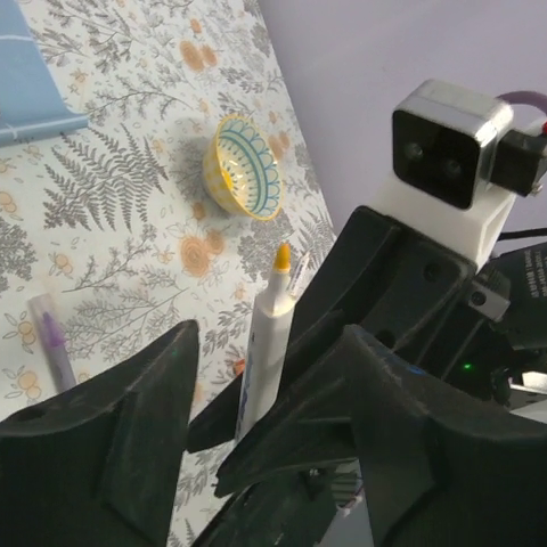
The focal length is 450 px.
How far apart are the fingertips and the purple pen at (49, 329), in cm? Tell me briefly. Something like 23.5cm.
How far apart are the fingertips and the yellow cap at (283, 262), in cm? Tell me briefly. Something like 2.7cm.
